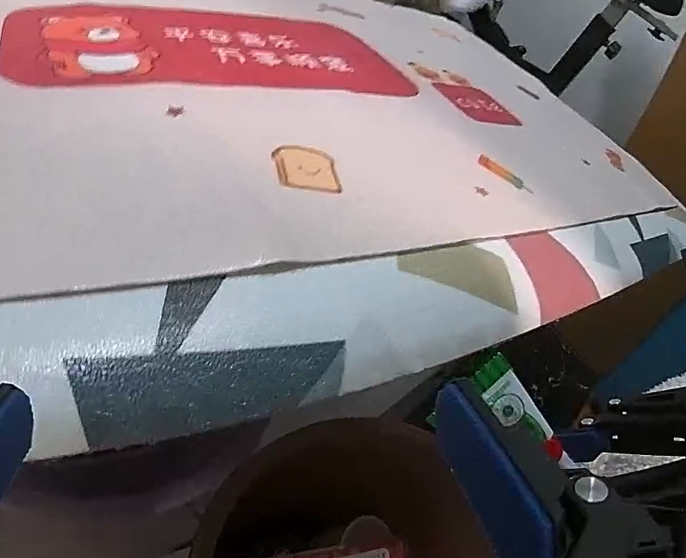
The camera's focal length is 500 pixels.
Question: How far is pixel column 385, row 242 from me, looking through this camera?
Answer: 0.282 meters

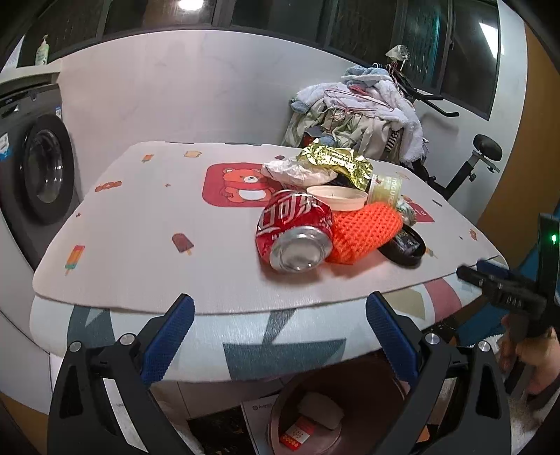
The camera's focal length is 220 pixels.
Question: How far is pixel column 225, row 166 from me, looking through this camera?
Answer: 0.446 meters

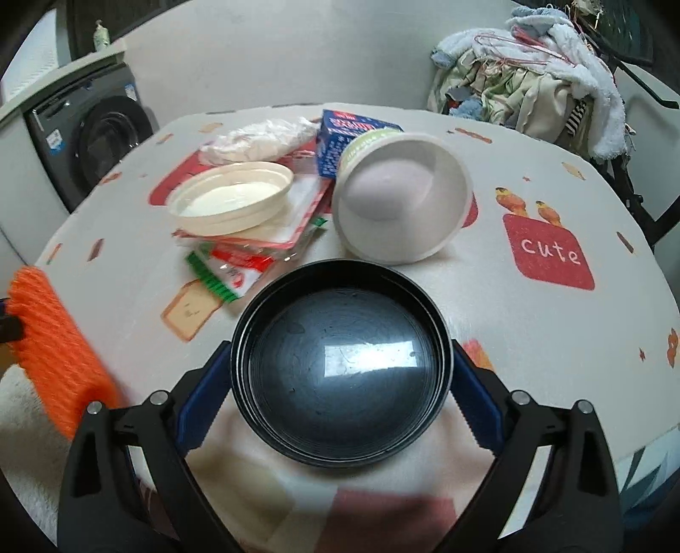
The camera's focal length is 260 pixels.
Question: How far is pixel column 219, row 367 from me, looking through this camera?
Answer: 0.094 meters

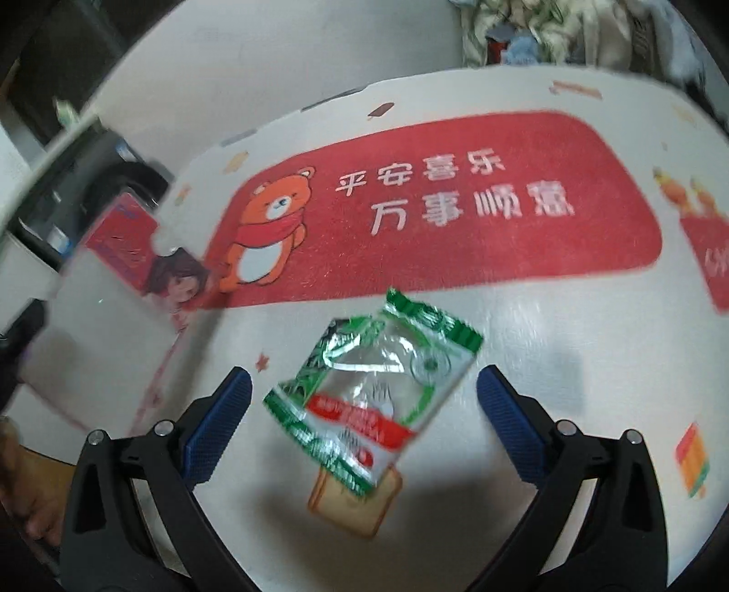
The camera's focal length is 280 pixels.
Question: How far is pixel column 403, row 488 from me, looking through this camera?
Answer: 0.103 meters

